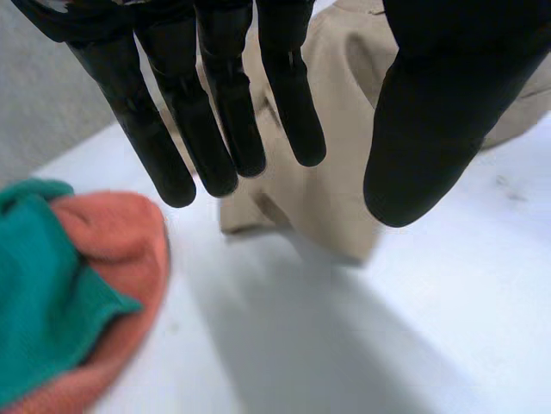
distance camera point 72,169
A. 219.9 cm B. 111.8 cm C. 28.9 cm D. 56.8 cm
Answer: D.
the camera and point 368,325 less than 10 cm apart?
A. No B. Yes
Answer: A.
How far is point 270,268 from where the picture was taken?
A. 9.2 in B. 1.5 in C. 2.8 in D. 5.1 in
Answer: A.
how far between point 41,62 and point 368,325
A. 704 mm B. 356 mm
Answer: A.
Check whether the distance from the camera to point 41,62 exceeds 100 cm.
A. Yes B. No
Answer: B.
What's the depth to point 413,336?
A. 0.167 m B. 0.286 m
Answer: A.
